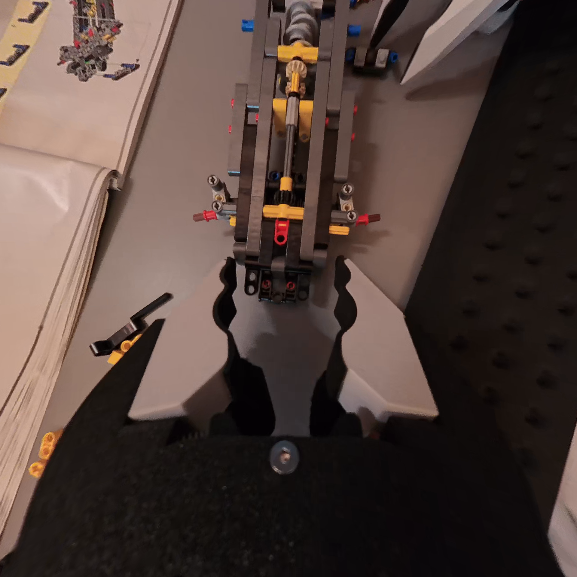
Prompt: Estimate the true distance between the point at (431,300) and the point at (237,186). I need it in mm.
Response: 155 mm

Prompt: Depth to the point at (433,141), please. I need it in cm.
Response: 17.9 cm

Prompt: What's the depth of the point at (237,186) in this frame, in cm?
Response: 18.3 cm

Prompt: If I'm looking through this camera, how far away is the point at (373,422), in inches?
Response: 2.6 in

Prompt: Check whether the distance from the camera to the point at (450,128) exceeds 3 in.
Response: Yes

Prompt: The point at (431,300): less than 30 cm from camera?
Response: Yes

